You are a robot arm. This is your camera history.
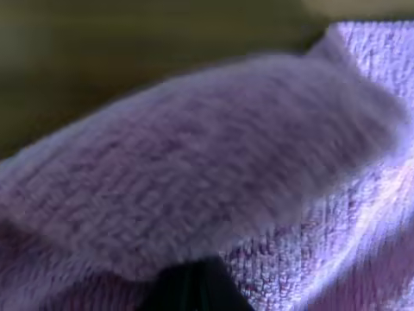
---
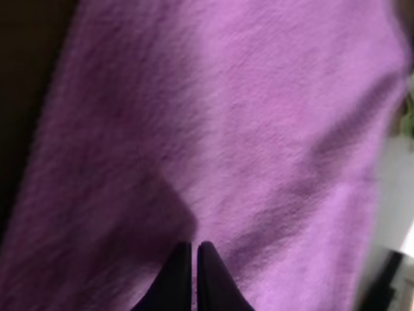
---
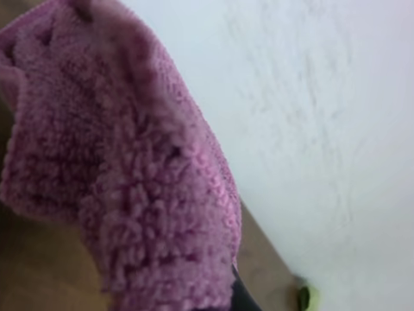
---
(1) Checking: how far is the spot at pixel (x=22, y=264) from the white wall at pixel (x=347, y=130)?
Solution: 38.4 centimetres.
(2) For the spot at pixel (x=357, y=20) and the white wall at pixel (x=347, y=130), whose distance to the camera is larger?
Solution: The white wall at pixel (x=347, y=130).
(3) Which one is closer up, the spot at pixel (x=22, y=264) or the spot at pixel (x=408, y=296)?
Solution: The spot at pixel (x=22, y=264).
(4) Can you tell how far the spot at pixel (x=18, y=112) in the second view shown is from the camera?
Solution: 6.3 centimetres.
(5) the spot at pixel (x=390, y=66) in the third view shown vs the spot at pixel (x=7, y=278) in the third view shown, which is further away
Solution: The spot at pixel (x=390, y=66) in the third view shown.
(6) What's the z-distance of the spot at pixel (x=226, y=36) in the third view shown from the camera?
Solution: 30.0 centimetres.
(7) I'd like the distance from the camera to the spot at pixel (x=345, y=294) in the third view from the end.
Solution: 13.1 centimetres.
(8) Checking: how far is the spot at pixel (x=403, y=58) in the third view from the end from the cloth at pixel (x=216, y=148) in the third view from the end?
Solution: 8.6 centimetres.
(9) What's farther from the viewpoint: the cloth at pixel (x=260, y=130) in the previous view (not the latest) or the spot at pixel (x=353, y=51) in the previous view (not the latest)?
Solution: The spot at pixel (x=353, y=51) in the previous view (not the latest).
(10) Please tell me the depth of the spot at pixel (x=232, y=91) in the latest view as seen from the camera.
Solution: 34.8 centimetres.
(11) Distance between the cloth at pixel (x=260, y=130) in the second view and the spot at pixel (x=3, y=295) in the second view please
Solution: 11.7 centimetres.
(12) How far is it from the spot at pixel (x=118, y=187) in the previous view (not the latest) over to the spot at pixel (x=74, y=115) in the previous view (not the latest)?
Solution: 2.7 centimetres.
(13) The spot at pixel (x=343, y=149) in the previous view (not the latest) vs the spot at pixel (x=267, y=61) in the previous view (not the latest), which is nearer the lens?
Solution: The spot at pixel (x=267, y=61) in the previous view (not the latest).
